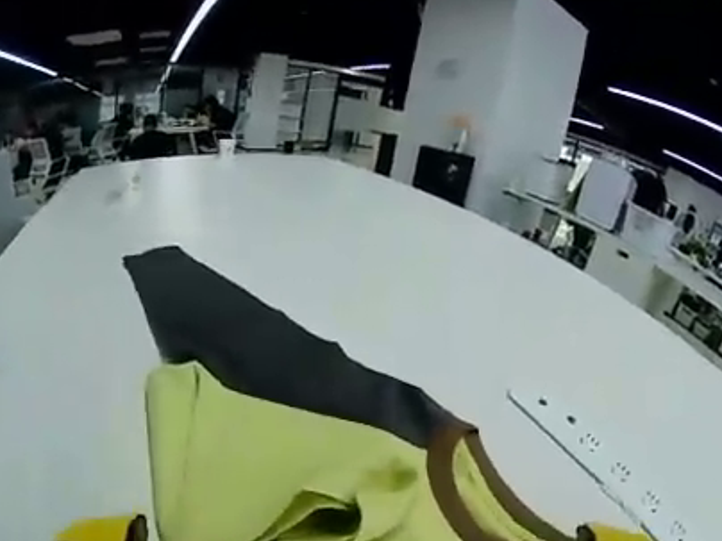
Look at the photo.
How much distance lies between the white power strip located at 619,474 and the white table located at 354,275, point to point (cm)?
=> 39.6 cm
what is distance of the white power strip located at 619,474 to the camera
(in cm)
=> 23.9 cm
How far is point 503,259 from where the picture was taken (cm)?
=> 73.5 cm
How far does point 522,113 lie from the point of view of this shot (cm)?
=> 249.9 cm
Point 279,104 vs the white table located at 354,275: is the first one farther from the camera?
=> yes
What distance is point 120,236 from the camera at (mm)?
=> 530 mm
